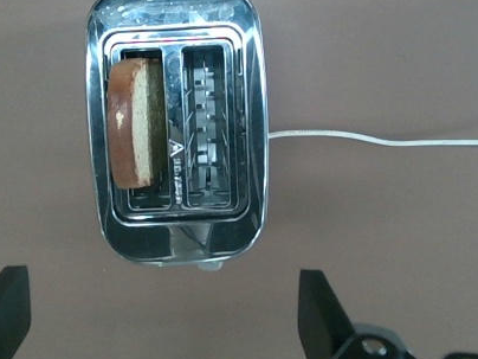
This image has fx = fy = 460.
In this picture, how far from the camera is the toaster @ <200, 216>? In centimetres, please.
Its depth is about 40.1 cm.

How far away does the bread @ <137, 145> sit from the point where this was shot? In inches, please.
That's 14.1 in.

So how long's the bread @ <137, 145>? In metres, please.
Around 0.103 m, longest side.

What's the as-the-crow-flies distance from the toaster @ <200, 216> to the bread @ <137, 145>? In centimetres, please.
Around 9.2 cm, point to point.

